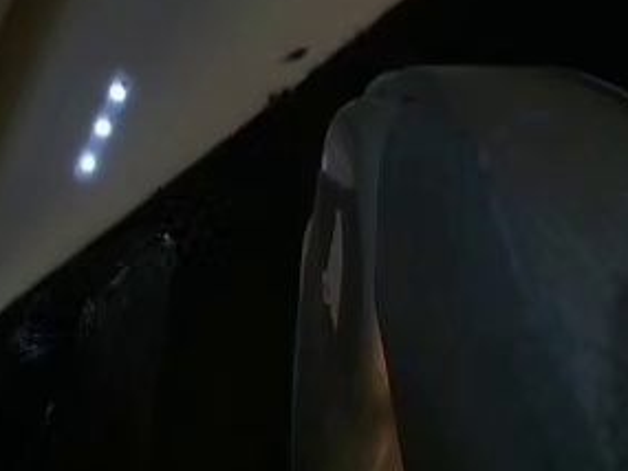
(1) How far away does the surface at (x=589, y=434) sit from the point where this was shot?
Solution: around 9.2 centimetres
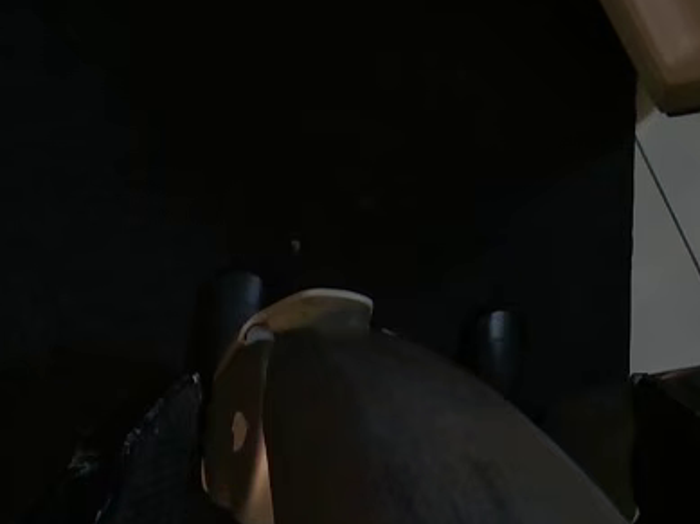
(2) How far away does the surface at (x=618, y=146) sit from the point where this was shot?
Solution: around 72.1 centimetres
